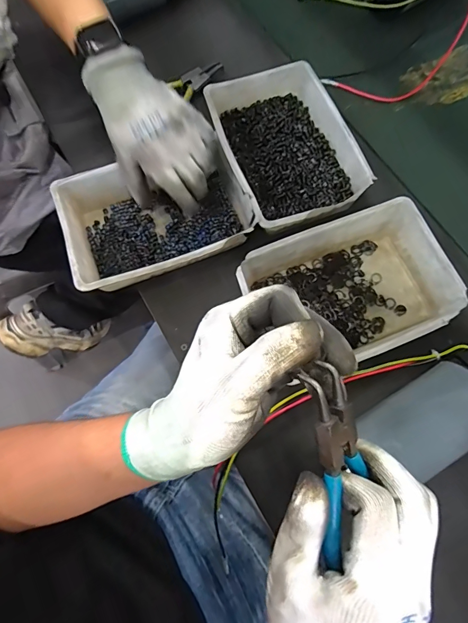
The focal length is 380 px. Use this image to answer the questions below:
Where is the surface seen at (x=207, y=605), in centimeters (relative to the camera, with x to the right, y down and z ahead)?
(-2.8, 31.8, 41.5)

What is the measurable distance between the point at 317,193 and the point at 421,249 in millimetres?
135

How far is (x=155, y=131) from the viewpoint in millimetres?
377

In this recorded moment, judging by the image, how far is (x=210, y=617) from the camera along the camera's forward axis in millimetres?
410

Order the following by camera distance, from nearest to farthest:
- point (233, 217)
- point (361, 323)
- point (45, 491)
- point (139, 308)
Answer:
point (45, 491), point (361, 323), point (233, 217), point (139, 308)

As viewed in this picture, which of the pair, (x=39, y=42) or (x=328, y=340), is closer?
(x=328, y=340)

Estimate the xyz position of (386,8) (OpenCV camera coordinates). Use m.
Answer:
(0.225, -0.448, 0.567)

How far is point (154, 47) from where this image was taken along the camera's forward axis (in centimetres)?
59.7

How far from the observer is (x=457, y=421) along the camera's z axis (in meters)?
0.330

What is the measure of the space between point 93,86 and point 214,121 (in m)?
0.137

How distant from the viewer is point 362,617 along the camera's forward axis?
188 millimetres

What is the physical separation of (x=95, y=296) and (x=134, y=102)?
1.770 ft

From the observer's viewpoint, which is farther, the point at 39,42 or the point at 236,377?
the point at 39,42

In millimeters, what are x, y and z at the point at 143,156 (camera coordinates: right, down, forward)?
(-91, -157, 388)

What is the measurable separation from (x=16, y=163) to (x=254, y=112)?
377 mm

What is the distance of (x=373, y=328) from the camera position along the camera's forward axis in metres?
0.419

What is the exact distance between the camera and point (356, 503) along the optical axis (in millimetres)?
203

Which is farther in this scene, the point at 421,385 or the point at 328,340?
the point at 421,385

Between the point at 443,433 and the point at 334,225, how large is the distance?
0.733 ft

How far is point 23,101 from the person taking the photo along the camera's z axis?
664mm

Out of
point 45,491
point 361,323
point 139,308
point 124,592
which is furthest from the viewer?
point 139,308

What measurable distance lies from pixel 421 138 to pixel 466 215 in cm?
15.9

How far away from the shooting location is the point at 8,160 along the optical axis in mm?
606
